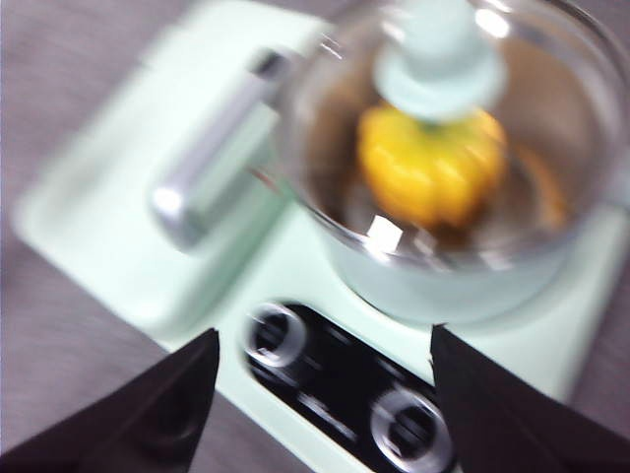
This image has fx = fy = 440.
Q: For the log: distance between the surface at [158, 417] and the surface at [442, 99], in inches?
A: About 5.9 in
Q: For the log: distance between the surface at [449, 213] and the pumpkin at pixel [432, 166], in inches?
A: About 1.2 in
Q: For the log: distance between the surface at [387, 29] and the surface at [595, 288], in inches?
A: About 7.0 in
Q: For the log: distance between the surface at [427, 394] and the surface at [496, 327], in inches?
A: About 2.1 in
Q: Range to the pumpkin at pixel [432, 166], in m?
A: About 0.237 m
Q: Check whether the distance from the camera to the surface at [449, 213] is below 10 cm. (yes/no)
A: No
